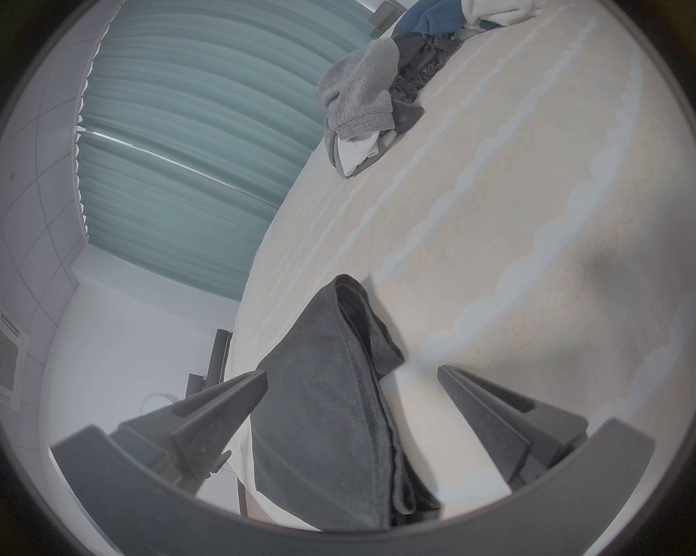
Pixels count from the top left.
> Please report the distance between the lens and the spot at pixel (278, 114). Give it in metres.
1.014 m
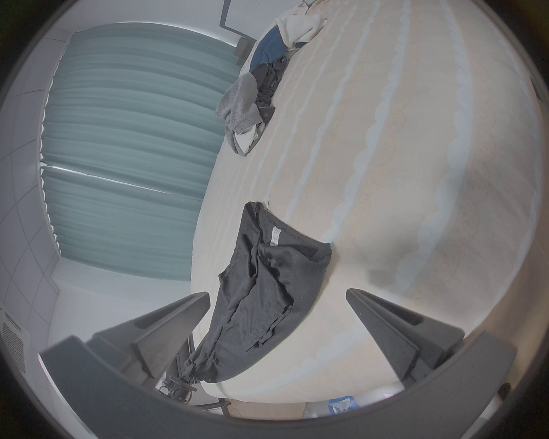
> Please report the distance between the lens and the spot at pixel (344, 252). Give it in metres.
0.123 m
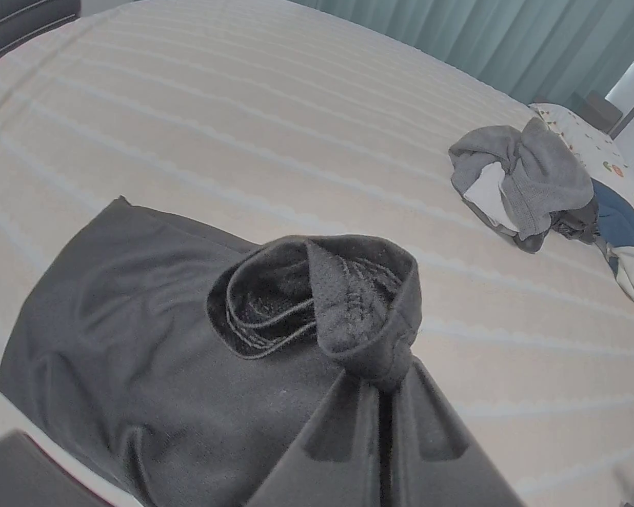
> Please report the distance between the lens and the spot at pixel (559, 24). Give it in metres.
0.638 m
